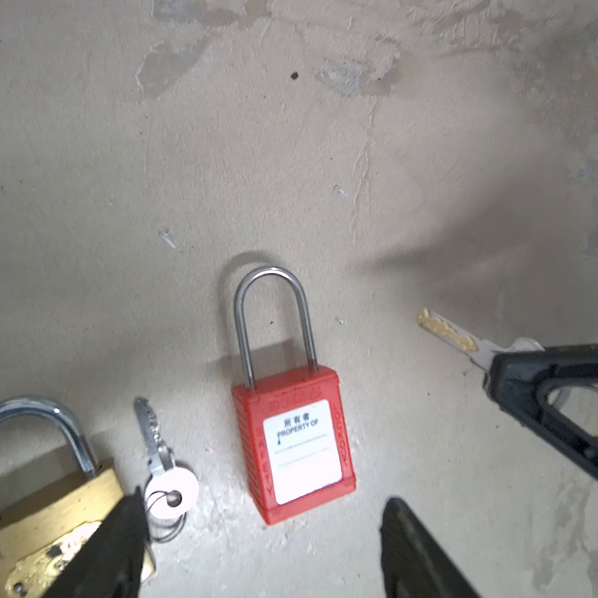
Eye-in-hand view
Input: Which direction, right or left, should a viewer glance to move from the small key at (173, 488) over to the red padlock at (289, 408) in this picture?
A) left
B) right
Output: B
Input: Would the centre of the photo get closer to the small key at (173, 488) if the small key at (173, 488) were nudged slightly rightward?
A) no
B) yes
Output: B
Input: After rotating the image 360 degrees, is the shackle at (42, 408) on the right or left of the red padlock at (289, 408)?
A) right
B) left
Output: B
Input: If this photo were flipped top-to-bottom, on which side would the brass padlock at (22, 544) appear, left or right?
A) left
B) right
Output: A
